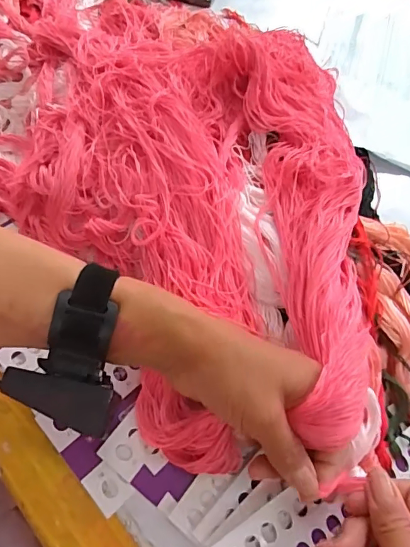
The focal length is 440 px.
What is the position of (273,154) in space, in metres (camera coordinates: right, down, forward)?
(0.062, -0.108, 0.397)

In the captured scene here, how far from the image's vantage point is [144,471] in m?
0.314

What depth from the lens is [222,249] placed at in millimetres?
345

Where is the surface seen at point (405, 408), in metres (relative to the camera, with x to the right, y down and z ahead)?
(0.149, 0.101, 0.337)

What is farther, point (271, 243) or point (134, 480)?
point (271, 243)

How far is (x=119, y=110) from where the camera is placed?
0.375m

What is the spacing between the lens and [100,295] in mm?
260

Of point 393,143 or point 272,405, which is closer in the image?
point 272,405

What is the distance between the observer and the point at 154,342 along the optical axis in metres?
0.270

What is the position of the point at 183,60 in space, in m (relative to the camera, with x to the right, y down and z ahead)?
(-0.020, -0.199, 0.406)

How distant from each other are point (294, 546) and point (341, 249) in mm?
205

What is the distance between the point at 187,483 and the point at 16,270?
18.6 centimetres

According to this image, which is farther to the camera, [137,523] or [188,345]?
[137,523]

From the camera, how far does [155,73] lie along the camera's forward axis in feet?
1.301

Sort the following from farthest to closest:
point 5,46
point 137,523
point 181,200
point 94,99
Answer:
point 5,46, point 94,99, point 181,200, point 137,523

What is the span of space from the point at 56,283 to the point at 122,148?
0.157 m

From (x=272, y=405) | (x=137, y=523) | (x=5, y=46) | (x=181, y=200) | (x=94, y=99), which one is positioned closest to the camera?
(x=272, y=405)

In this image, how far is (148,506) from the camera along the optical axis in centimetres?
30.5

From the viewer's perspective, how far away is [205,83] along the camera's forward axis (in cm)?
41.5

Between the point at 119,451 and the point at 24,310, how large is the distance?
13.1 centimetres

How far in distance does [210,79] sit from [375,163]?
19.7cm

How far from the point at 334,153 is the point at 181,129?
0.129 meters

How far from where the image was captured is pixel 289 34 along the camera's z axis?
44.8 cm
